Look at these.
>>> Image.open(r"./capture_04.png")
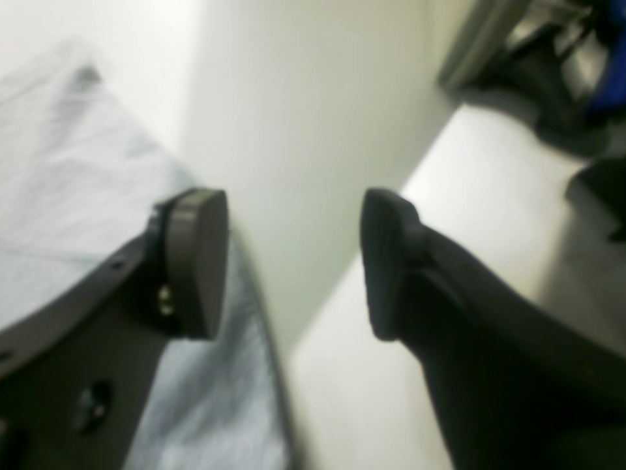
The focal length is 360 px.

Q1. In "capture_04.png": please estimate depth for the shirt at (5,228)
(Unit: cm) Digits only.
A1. 21.8

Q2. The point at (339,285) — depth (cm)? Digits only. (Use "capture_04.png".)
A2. 21.6

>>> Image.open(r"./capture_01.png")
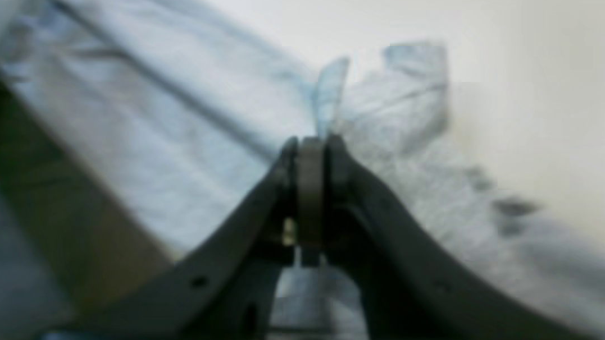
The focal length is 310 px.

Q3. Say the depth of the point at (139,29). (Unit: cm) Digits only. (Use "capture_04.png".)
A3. 25.9

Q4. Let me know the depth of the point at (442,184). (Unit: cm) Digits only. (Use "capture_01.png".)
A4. 15.4

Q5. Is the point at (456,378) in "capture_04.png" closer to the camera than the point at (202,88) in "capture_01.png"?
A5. yes

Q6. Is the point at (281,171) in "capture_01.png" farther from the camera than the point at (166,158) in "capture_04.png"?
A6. no

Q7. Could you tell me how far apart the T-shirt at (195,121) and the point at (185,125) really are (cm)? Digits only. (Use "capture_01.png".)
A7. 1.0

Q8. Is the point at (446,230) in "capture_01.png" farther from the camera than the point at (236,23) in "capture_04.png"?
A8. no

